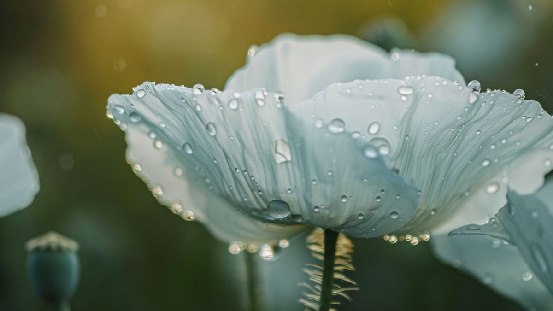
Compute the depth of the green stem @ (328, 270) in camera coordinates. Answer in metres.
0.194m
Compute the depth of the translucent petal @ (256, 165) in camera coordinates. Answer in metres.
0.191m
